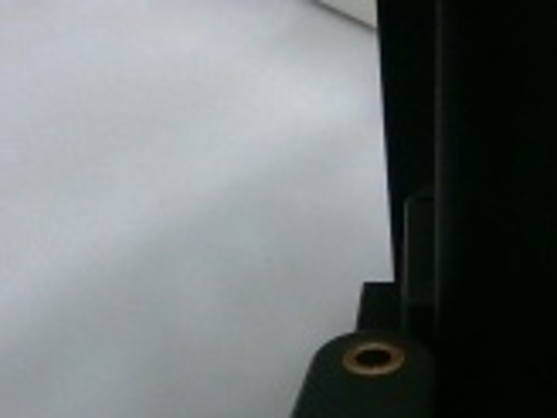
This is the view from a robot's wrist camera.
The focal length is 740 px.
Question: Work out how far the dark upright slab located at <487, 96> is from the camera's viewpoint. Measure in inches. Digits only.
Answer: 2

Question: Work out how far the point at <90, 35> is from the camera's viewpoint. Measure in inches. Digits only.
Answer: 15

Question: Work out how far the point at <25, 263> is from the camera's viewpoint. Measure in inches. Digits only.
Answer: 11

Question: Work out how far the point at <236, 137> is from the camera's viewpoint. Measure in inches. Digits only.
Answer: 13

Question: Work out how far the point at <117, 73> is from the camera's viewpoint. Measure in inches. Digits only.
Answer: 14

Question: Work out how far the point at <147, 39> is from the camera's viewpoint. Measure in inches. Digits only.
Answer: 15

